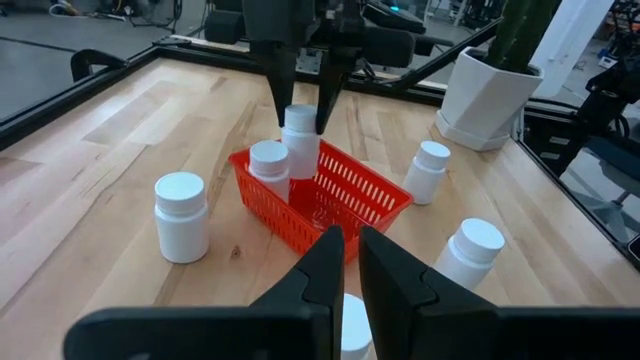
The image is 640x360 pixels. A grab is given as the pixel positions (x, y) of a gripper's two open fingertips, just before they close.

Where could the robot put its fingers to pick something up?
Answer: [[141, 221], [220, 211]]

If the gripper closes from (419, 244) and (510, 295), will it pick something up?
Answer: Yes

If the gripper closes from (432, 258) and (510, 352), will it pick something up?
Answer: No

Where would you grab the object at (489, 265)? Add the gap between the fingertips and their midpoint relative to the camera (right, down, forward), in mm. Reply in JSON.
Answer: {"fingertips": [[435, 239], [500, 279]], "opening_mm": 60, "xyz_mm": [125, 66, 280]}

